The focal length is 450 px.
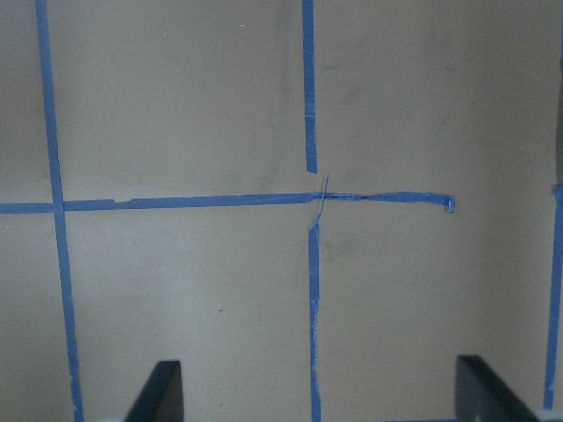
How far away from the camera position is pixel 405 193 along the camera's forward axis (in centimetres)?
42.8

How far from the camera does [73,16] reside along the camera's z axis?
406mm

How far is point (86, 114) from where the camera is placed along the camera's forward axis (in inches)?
16.51

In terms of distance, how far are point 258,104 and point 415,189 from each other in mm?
169

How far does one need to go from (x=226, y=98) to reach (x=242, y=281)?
0.578 feet

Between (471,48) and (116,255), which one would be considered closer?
(471,48)

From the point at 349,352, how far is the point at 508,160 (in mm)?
242

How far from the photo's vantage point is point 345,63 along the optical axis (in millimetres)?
411

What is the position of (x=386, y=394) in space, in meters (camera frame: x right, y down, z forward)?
(0.107, 0.187, 0.459)

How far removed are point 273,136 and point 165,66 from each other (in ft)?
0.386

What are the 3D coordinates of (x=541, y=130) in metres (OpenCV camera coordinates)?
(0.243, -0.076, 0.419)

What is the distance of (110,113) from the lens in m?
0.419

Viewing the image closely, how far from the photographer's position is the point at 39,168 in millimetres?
427

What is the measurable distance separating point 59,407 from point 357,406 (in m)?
0.307

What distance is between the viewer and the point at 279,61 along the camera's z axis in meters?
0.411

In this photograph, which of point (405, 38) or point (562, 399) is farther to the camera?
point (562, 399)

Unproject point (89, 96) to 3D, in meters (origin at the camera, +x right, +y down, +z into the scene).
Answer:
(-0.179, -0.107, 0.417)

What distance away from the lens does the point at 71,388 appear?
0.461 metres

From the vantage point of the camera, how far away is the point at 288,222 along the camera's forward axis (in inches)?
17.06

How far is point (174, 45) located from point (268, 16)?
0.090 meters

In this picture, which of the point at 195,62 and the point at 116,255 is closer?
the point at 195,62
